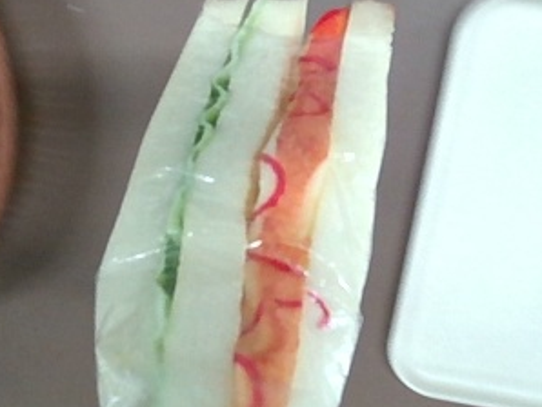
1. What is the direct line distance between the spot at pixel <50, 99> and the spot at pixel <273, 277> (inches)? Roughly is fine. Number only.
15
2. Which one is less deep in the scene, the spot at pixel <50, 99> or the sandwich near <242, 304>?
sandwich near <242, 304>
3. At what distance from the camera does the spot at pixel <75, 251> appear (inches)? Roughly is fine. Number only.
19
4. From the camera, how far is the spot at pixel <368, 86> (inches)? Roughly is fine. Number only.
5
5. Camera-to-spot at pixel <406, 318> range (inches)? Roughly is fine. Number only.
18
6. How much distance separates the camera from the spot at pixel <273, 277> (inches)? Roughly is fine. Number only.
5
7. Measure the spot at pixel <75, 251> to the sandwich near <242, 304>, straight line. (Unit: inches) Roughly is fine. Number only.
16
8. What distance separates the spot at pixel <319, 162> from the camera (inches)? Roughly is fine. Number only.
5
